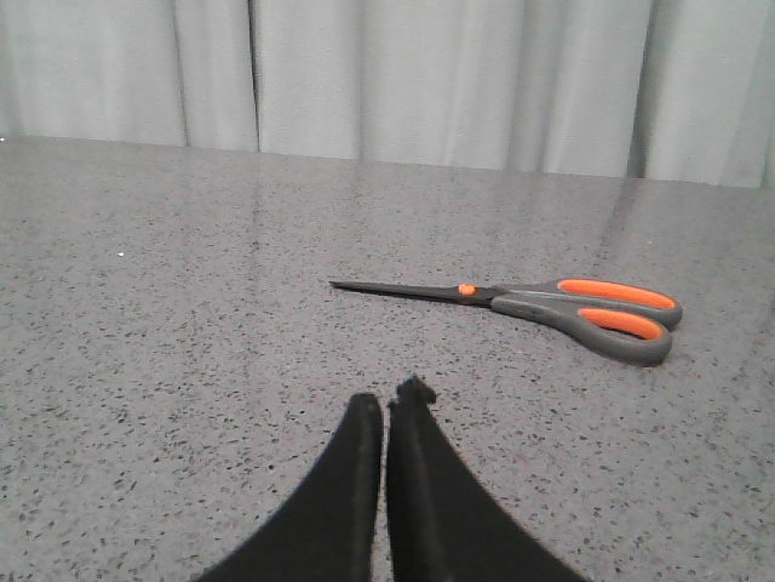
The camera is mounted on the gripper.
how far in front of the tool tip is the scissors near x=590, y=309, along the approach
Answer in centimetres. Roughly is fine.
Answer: 21cm ahead.
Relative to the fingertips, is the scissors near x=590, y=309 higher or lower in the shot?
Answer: In the shot, the scissors near x=590, y=309 appears higher than the fingertips.
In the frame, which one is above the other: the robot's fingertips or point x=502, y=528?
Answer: In the frame, the robot's fingertips are above point x=502, y=528.
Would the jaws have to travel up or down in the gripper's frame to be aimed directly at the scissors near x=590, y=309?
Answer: Move the gripper down.
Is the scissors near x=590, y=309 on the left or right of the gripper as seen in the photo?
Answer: Should be right.
